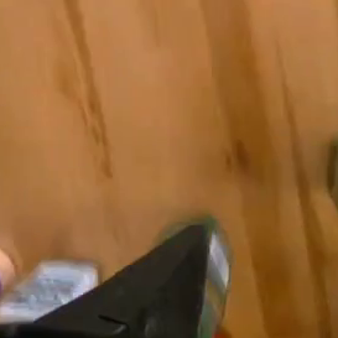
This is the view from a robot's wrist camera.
Now find how far the spot at (177,259) is from the spot at (83,234). I need it in mm. A rough figure will do. Reply in plain English. -> The spot at (83,234) and the spot at (177,259) are 250mm apart.
Now find how far the spot at (281,48) is from the spot at (284,10). I need it in mm. A rough figure will do. Reply in plain English. -> The spot at (284,10) and the spot at (281,48) are 24mm apart.
Now find how far the spot at (86,275) is from the spot at (165,172). I need it in mm. A rough figure will do. Reply in plain English. -> The spot at (165,172) and the spot at (86,275) are 97mm apart.
How far away from the viewer does the spot at (40,172) sit, in mm? A rough figure will do. Reply in plain English. -> The camera sees the spot at (40,172) at a depth of 316mm.
Tell me how far into the scene the spot at (281,48) sits, measured from the camera. I need it in mm. A rough figure will do. Reply in plain English. -> The z-distance from the camera to the spot at (281,48) is 256mm.
Say which is more distant from the camera: the spot at (284,10) or the spot at (83,234). Reply in plain English. -> Checking the spot at (284,10) against the spot at (83,234), the farther from the camera turns out to be the spot at (83,234).
Need to know the nearer one: the spot at (165,172) or the spot at (177,259). Reply in plain English. -> Of the spot at (165,172) and the spot at (177,259), the one in front from the camera's view is the spot at (177,259).
